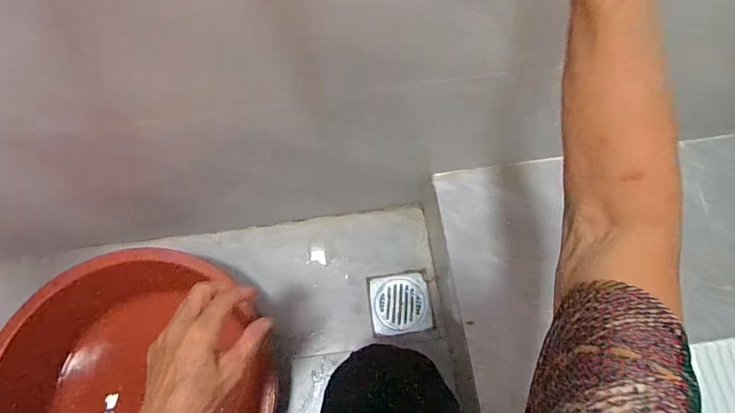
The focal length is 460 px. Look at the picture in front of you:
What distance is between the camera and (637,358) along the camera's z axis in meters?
0.226

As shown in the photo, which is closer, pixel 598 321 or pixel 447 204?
pixel 598 321

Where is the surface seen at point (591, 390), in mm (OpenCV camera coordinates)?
(110, 90, 225)

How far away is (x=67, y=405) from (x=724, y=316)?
3.204 feet

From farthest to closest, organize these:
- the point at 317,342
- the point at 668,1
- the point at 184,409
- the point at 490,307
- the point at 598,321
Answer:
1. the point at 668,1
2. the point at 317,342
3. the point at 490,307
4. the point at 184,409
5. the point at 598,321

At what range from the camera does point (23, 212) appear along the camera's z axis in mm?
755

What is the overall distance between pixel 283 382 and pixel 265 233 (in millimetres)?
246

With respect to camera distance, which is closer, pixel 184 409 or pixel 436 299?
pixel 184 409

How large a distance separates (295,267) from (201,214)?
178mm

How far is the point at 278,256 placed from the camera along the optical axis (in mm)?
788

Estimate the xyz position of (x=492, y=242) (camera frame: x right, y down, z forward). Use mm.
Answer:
(181, 53, 667)

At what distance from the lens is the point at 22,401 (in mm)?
633

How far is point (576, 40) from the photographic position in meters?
0.278

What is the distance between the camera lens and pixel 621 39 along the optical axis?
0.259 meters

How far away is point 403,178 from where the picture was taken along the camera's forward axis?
2.478 ft

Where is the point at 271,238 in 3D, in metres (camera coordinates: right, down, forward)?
(-0.167, 0.056, 0.793)

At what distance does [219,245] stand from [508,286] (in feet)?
1.573

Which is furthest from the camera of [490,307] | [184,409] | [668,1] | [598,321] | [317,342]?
[668,1]

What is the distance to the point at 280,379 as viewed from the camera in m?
0.722

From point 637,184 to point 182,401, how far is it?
0.349 meters

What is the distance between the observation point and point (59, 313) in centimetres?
67.0

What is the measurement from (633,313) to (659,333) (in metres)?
0.014

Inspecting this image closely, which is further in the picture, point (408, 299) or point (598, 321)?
point (408, 299)
